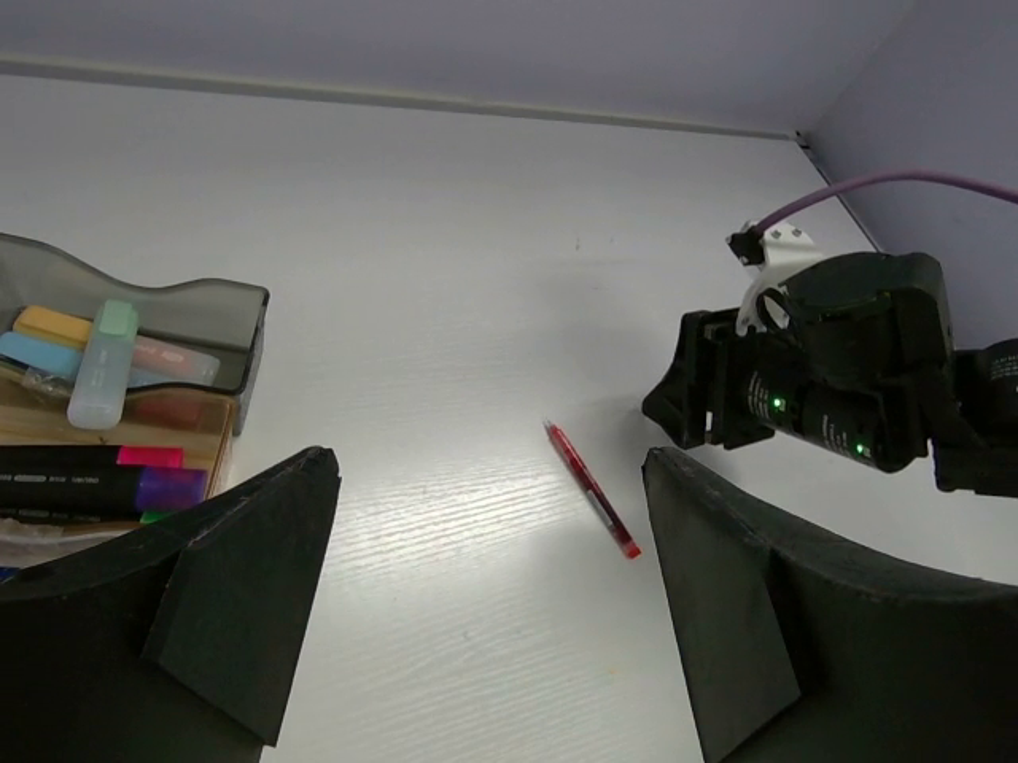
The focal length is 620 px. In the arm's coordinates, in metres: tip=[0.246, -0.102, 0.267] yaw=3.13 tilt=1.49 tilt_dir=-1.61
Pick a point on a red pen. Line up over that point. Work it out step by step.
Red pen: at (560, 441)
Spot straight below the gripper: (360, 664)
Gap right in the picture ≈ 0.130 m
Gap up in the picture ≈ 0.166 m
Picture right, in the arm's axes = (cos(yaw), sin(yaw)) = (cos(3.13), sin(3.13)) = (-1.000, 0.012)
Picture up, in the arm's axes = (-sin(yaw), cos(yaw)) = (-0.012, -1.000)
Move = gap right * picture right + gap up * picture up = 0.130 * (-1.000, 0.012) + 0.166 * (-0.012, -1.000) = (-0.132, -0.164) m
New position = tip + move = (0.246, -0.102) + (-0.132, -0.164) = (0.114, -0.266) m
Distance to move = sqrt((-0.132)^2 + (-0.164)^2) = 0.211 m
Lined up to begin with (within 0.02 m)? 0.211 >= 0.02, so no
